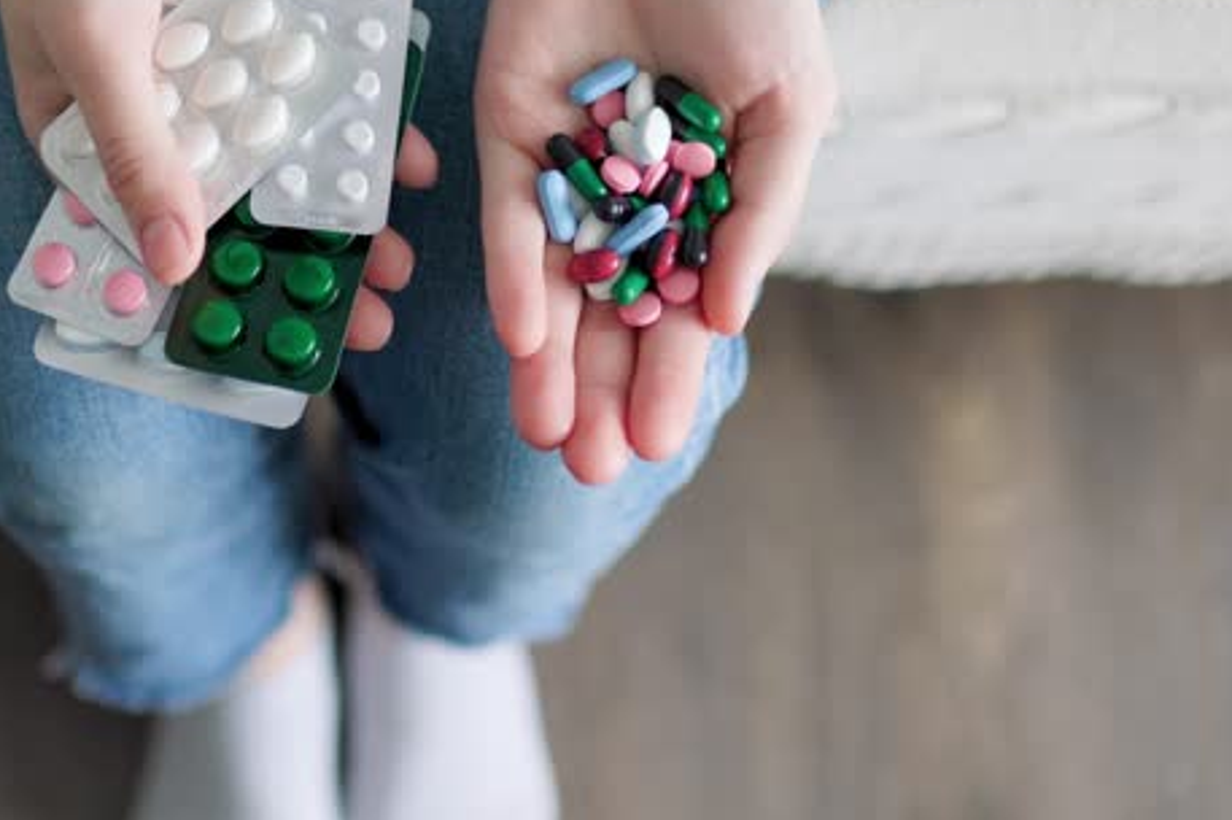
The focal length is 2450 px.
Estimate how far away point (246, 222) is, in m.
0.658
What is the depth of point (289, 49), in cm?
64.8
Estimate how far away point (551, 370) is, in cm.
63.3
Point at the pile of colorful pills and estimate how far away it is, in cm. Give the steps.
Pixel: (637, 190)
Opposite edges: (637, 63), (637, 325)
Span in pixels = 325 - 63 = 262 px
Physical span ≈ 6.8 cm
Distance from the camera = focal length * physical span / span in pixels = 2450 * 6.8 / 262 = 63.6 cm
